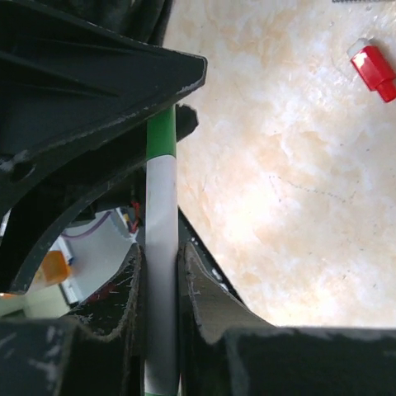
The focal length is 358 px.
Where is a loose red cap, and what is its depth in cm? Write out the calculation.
Pixel: (374, 70)
Edges: (356, 44), (395, 99)
Size in pixels = sqrt((395 - 356)^2 + (99 - 44)^2) = 67 px
Real size ≈ 4.0 cm
Depth = focal length * real size / size in pixels = 358 * 4.0 / 67 = 21.4 cm
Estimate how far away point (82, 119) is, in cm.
12.8
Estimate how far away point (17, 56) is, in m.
0.123
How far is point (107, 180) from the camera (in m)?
0.167
